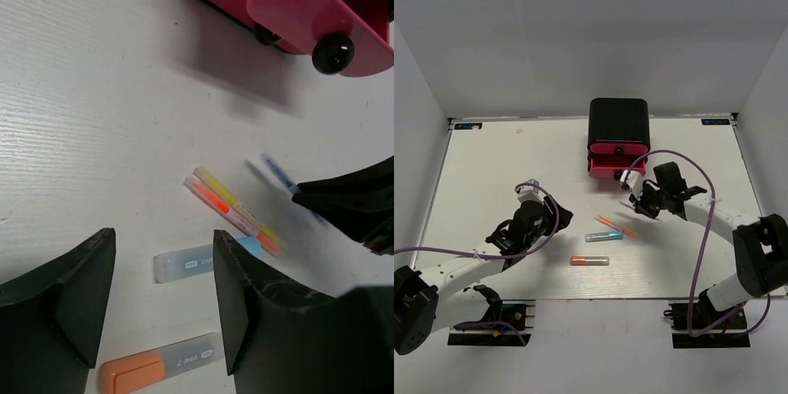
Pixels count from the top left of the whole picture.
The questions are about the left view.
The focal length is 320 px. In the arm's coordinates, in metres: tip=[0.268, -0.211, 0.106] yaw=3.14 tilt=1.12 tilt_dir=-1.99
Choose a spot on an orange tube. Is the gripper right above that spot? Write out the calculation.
Orange tube: at (156, 368)
Going straight down, the gripper lands at: (79, 233)
Error right in the image ≈ 0.055 m
Error up in the image ≈ -0.100 m
Image right, in the arm's axes = (cos(yaw), sin(yaw)) = (cos(3.14), sin(3.14)) = (-1.000, 0.002)
Image up, in the arm's axes = (-sin(yaw), cos(yaw)) = (-0.002, -1.000)
Move = error right · image right + error up · image up = 0.055 · (-1.000, 0.002) + (-0.100) · (-0.002, -1.000) = (-0.055, 0.100) m
Goal = tip + move = (0.268, -0.211) + (-0.055, 0.100) = (0.213, -0.111) m
Length of the move = √((-0.055)² + 0.100²) = 0.114 m
Lined up (within 0.02 m)? 0.114 ≥ 0.02, so no
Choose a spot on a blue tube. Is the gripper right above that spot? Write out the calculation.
Blue tube: at (189, 264)
Going straight down, the gripper lands at: (79, 233)
Error right in the image ≈ 0.087 m
Error up in the image ≈ -0.026 m
Image right, in the arm's axes = (cos(yaw), sin(yaw)) = (cos(3.14), sin(3.14)) = (-1.000, 0.002)
Image up, in the arm's axes = (-sin(yaw), cos(yaw)) = (-0.002, -1.000)
Move = error right · image right + error up · image up = 0.087 · (-1.000, 0.002) + (-0.026) · (-0.002, -1.000) = (-0.087, 0.026) m
Goal = tip + move = (0.268, -0.211) + (-0.087, 0.026) = (0.181, -0.185) m
Length of the move = √((-0.087)² + 0.026²) = 0.091 m
Lined up (within 0.02 m)? 0.091 ≥ 0.02, so no
